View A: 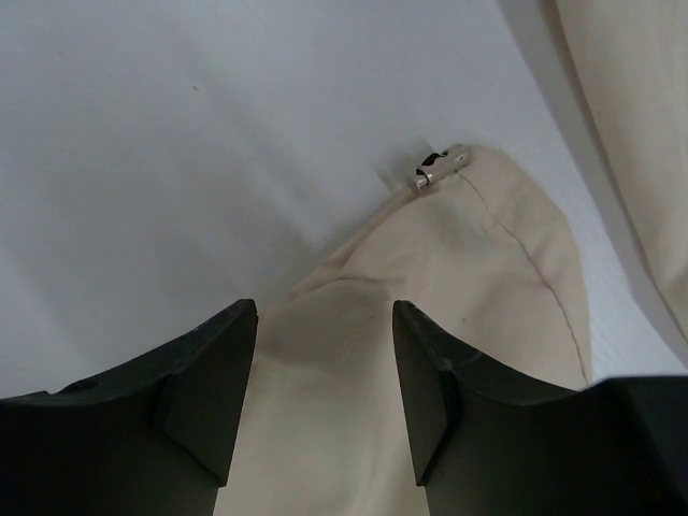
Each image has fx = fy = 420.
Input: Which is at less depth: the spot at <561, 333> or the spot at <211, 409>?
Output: the spot at <211, 409>
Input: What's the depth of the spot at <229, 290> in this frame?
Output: about 16.8 cm
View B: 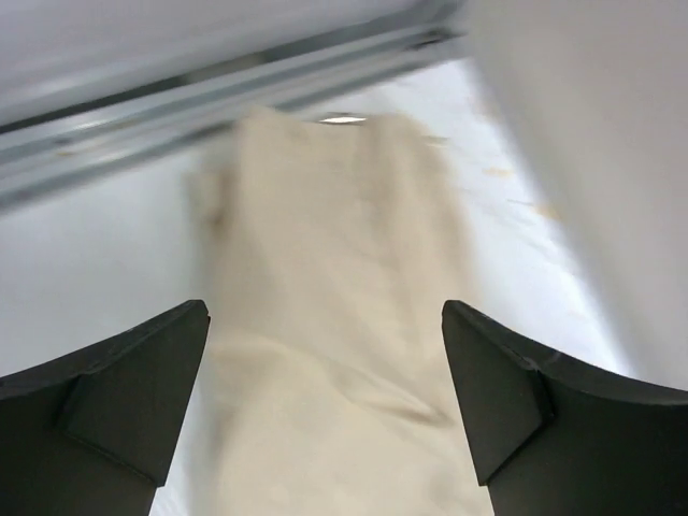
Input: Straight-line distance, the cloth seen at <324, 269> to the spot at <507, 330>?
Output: about 20.7 cm
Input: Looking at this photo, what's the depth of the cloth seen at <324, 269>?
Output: about 30.9 cm
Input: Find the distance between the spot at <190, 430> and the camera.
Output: about 25.1 cm
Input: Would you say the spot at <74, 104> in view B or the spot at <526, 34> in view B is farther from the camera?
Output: the spot at <526, 34> in view B
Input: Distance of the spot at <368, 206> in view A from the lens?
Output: about 16.8 cm
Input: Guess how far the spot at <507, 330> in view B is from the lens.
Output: about 11.1 cm
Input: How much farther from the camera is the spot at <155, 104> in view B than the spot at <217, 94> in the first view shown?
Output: 16.6 cm
